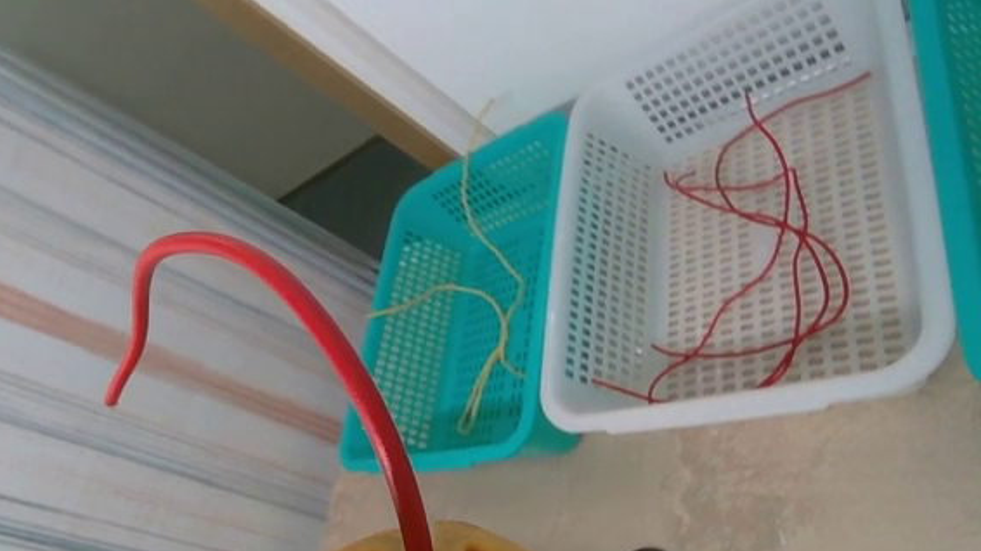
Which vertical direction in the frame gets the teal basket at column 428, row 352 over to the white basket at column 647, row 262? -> up
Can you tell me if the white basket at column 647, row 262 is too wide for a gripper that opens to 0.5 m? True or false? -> false
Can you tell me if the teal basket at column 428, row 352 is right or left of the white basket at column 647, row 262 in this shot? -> left
